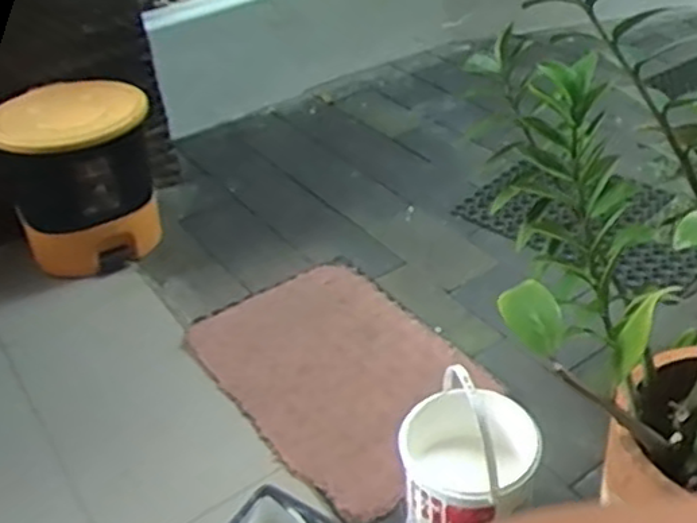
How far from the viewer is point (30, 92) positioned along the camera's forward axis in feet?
5.545

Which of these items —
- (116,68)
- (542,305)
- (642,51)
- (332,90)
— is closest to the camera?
(542,305)

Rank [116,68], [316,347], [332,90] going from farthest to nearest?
1. [332,90]
2. [116,68]
3. [316,347]

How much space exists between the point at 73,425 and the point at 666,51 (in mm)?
1843

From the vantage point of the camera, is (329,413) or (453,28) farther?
(453,28)

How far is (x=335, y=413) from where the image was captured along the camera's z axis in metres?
1.330

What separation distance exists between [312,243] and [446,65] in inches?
38.92

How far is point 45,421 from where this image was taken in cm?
157.4

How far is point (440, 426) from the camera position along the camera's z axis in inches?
44.31

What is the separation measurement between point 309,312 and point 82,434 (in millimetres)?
505

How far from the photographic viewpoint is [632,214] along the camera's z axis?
72.7 centimetres

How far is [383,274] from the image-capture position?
63.88 inches

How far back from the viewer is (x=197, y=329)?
1508mm

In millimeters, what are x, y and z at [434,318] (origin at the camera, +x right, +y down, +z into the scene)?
(168, 112, 1535)

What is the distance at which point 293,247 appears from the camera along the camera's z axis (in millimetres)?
1788

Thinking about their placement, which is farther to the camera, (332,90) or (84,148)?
(332,90)

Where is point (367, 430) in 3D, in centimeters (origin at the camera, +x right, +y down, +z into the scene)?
(3.0, 27.1, 126.7)

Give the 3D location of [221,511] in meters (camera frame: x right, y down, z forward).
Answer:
(-0.192, 0.380, 1.209)

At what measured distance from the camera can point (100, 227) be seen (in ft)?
5.483

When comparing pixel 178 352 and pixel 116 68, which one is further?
pixel 116 68

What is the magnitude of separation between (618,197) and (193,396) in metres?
0.942

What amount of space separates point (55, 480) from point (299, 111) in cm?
114.8

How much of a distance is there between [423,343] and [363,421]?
19.2cm
